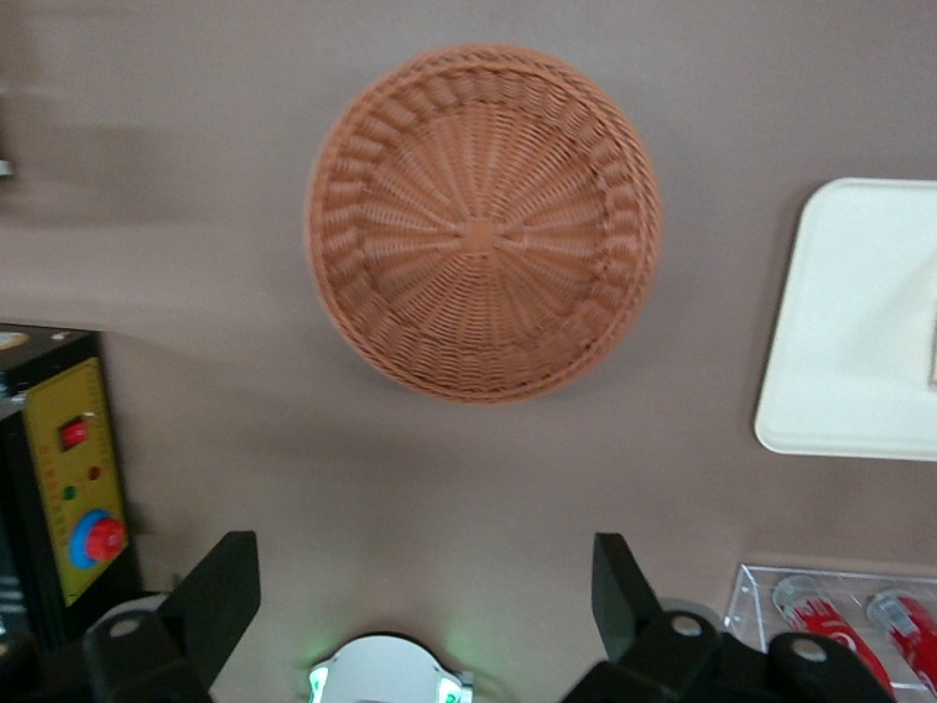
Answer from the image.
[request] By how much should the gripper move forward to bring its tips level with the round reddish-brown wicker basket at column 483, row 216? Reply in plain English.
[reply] The along-axis distance from the fingertips to the round reddish-brown wicker basket works out to 36.2 centimetres.
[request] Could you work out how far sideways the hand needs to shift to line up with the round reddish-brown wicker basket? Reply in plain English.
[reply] I need to move sideways to line up with the round reddish-brown wicker basket, and the move is 2.4 centimetres right.
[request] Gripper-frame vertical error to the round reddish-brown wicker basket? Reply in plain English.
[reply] The vertical component of the round reddish-brown wicker basket's offset from the gripper axis, in the wrist image, is 12.0 centimetres up.
